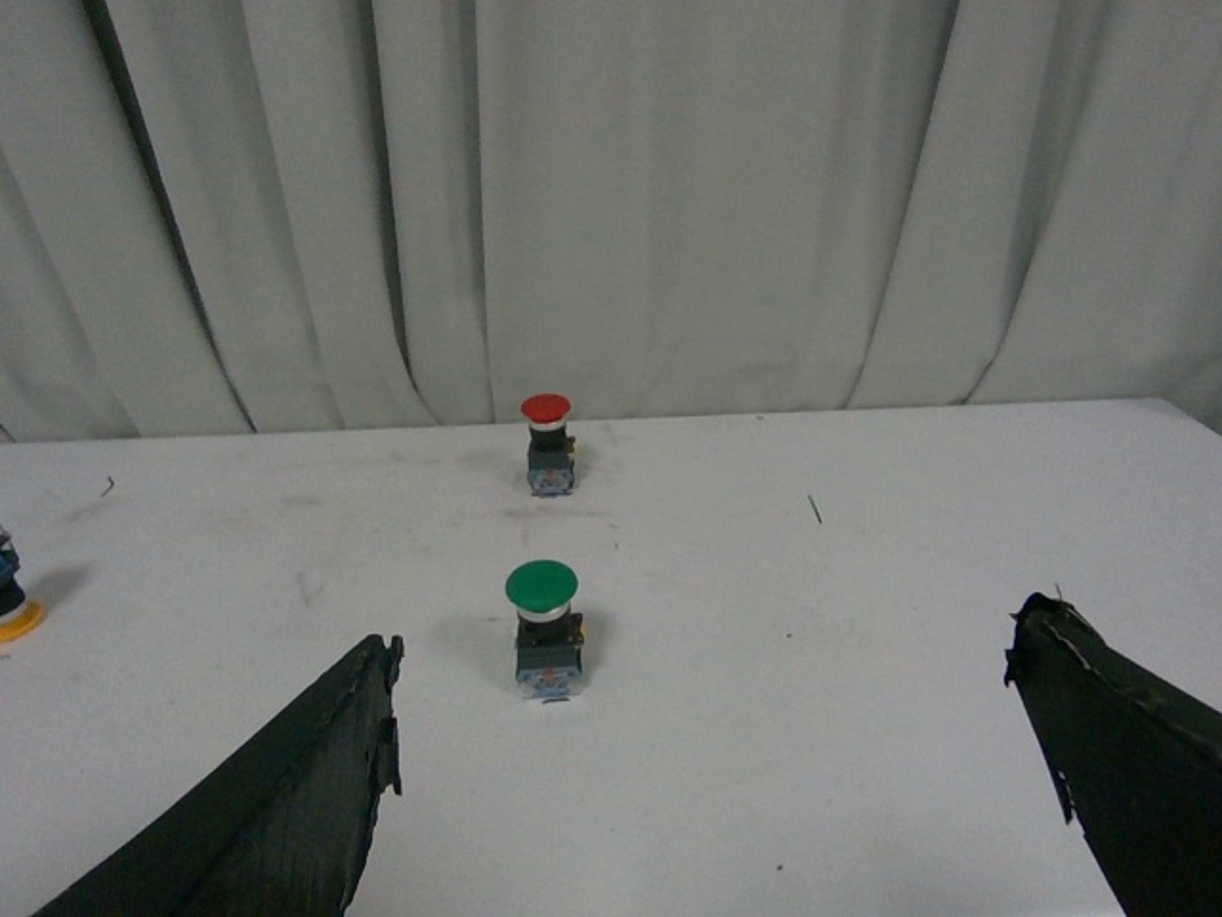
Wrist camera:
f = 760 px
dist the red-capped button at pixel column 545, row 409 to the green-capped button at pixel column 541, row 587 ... 21 cm.
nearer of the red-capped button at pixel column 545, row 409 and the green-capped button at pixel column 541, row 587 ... The green-capped button.
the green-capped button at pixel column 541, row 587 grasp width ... 4 cm.
